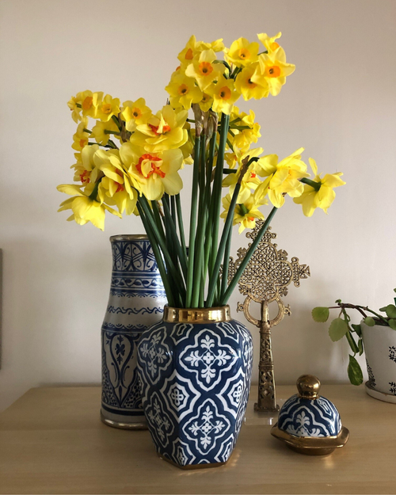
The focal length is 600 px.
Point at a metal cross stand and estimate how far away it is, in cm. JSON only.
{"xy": [264, 292], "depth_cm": 94.8}
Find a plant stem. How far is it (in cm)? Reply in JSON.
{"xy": [193, 223], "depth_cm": 74.7}
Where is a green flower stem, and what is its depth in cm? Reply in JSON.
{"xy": [200, 230], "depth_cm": 73.0}
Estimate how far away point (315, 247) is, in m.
1.11
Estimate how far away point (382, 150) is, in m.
1.13
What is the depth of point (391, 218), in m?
1.13
